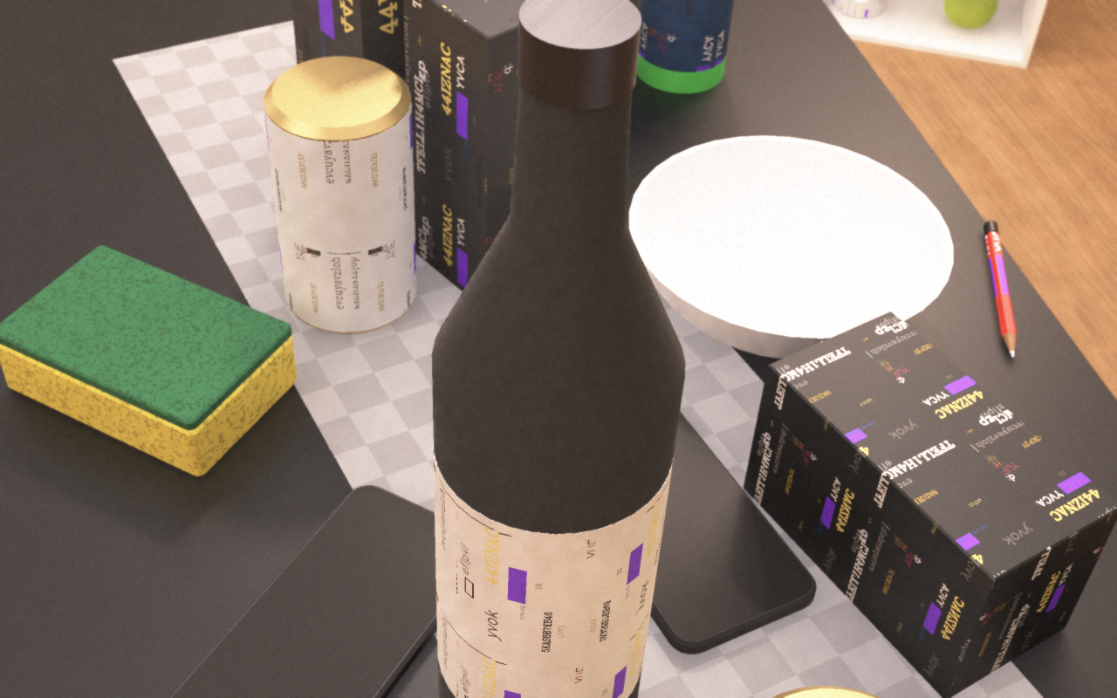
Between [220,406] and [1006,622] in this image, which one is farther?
[220,406]

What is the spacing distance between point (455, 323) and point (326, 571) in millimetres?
211

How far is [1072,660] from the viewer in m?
0.58

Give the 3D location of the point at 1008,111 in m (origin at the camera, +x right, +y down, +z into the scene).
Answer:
(0.663, -0.350, 2.100)

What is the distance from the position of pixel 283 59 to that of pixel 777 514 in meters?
0.45

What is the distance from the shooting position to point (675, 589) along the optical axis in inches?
23.13

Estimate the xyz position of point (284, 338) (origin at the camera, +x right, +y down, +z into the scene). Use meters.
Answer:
(-0.125, -0.005, 0.650)

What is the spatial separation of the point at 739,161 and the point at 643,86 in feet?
0.46

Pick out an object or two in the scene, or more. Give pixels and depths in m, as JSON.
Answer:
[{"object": "bowl", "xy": [786, 242], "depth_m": 0.763}, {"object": "can", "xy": [343, 192], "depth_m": 0.640}]

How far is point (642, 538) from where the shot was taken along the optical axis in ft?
1.46

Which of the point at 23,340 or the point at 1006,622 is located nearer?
the point at 1006,622

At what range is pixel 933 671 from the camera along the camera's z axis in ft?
1.84

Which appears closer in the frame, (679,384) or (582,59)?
(582,59)

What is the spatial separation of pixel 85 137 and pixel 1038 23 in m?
1.69

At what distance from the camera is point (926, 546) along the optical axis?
538 mm

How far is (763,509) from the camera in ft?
2.07

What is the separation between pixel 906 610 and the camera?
564mm

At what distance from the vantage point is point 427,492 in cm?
63.1
